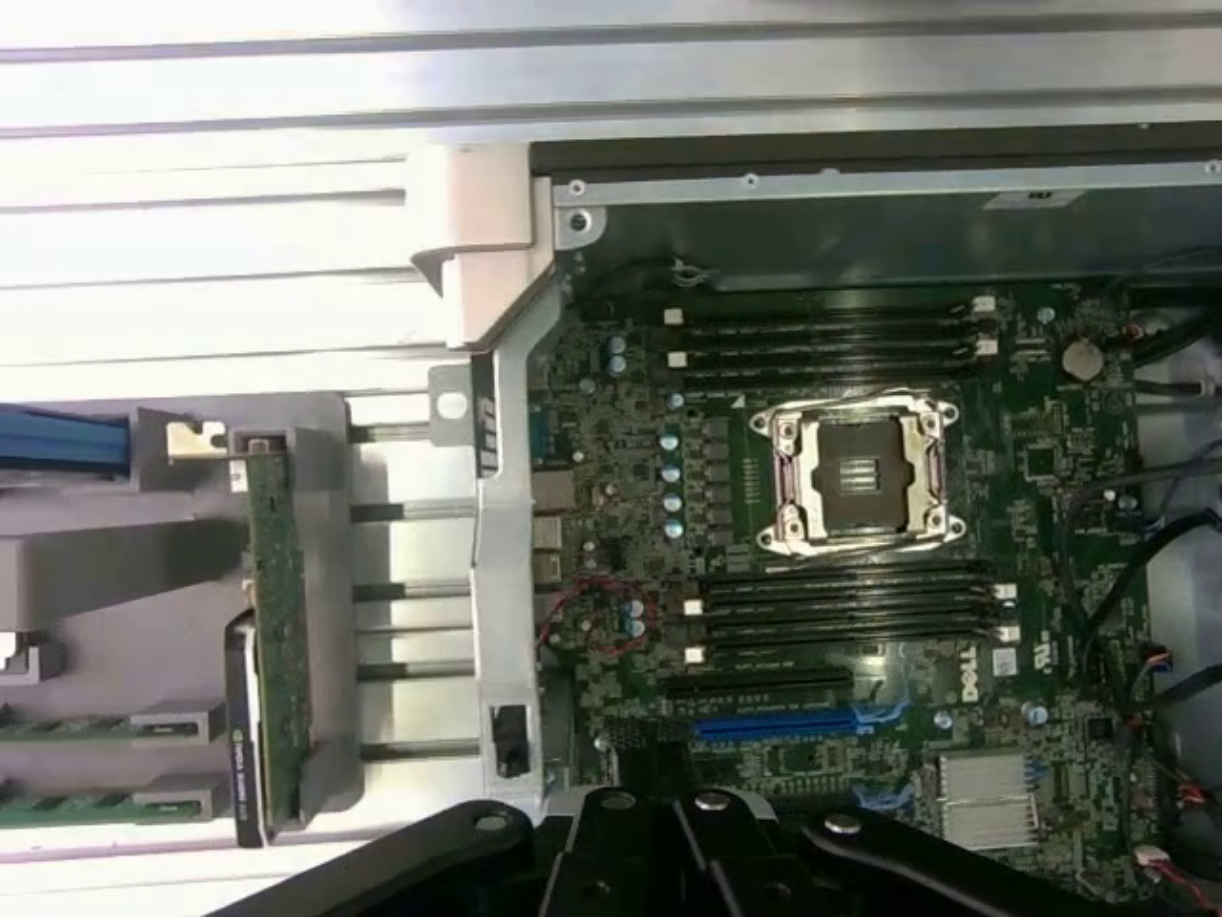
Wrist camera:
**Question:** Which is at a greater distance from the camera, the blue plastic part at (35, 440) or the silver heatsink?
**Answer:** the silver heatsink

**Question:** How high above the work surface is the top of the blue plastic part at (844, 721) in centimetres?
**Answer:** 3.0 cm

